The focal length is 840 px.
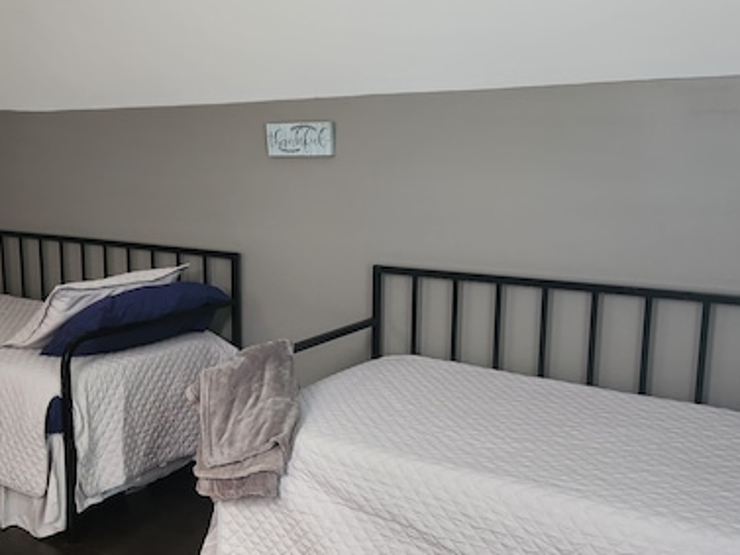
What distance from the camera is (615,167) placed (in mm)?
2519

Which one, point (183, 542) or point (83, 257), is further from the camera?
point (83, 257)

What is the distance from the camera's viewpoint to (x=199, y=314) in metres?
3.09

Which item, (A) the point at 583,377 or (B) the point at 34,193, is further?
(B) the point at 34,193

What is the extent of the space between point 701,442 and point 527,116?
111cm

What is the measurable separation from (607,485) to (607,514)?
0.10 metres

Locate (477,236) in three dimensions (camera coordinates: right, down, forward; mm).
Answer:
(347, -134, 2772)

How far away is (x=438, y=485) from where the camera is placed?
191 centimetres

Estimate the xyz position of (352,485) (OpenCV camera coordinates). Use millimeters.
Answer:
(-44, 505, 2023)

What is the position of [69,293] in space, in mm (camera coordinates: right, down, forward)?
(-1019, 53, 2754)

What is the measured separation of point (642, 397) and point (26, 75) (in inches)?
111

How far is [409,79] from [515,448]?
4.31 ft

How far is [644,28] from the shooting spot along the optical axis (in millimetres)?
2300

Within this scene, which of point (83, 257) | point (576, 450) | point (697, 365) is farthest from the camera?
point (83, 257)

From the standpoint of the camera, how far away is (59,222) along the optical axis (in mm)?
3814

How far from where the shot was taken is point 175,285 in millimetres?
2990

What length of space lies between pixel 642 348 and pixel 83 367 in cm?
172

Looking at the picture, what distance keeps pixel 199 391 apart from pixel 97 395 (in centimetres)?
58

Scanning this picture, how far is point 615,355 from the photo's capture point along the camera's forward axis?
8.54ft

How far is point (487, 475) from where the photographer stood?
1873mm

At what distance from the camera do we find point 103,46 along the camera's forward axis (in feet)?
10.4

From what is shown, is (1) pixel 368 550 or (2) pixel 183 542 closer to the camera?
(1) pixel 368 550

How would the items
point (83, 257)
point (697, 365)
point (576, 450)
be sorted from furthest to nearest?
point (83, 257) > point (697, 365) > point (576, 450)
